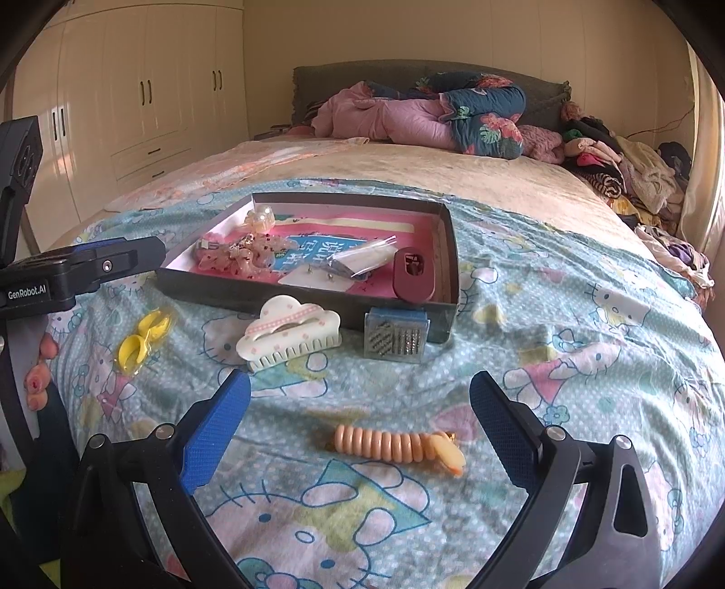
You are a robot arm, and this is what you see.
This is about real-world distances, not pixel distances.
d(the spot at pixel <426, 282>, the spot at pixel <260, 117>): 299 cm
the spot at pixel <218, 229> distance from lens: 34 cm
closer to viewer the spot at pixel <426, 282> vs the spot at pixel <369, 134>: the spot at pixel <426, 282>
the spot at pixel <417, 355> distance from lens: 18 cm
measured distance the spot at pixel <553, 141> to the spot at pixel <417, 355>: 173 cm
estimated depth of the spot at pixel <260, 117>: 230 cm
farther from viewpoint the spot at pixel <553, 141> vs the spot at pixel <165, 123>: the spot at pixel <165, 123>
